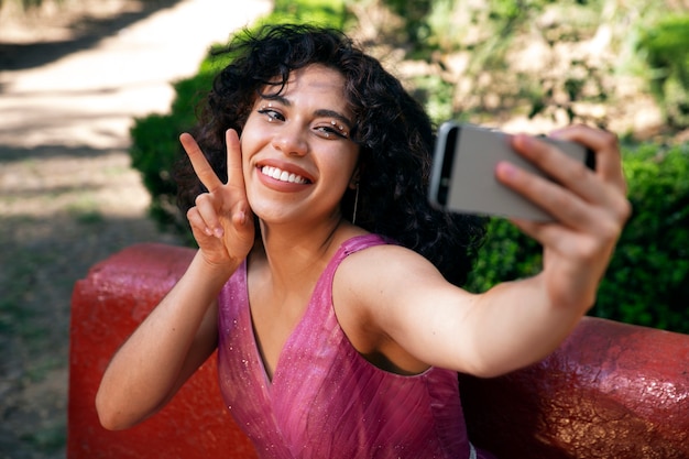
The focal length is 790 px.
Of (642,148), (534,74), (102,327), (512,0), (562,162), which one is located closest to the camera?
(562,162)

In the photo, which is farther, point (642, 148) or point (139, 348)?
point (642, 148)

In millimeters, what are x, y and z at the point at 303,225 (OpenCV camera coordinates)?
(-107, -11, 2066)

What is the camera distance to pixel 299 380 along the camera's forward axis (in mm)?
2027

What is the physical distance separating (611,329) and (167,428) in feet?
5.22

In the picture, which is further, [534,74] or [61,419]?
[534,74]

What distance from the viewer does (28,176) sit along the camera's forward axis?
8.46 meters

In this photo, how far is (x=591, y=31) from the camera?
33.3ft

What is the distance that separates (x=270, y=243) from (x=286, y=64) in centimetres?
49

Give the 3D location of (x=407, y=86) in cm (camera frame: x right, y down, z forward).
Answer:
(23, -51, 285)

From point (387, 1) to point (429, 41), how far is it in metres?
0.53

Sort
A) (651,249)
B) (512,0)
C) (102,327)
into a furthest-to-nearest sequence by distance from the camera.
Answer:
(512,0) → (651,249) → (102,327)

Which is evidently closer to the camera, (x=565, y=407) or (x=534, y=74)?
(x=565, y=407)

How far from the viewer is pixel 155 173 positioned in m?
5.46

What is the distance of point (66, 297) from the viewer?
5.71 m

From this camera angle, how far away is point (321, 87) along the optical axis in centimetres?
209

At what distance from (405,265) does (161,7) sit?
2161 cm

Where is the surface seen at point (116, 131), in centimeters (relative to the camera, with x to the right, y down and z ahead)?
(-301, -129, 1047)

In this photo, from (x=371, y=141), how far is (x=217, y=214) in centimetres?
44

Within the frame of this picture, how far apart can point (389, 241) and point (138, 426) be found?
1.43 meters

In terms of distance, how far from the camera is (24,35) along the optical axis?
53.6ft

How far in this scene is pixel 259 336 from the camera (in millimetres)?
2244

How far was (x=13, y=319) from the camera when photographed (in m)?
5.32
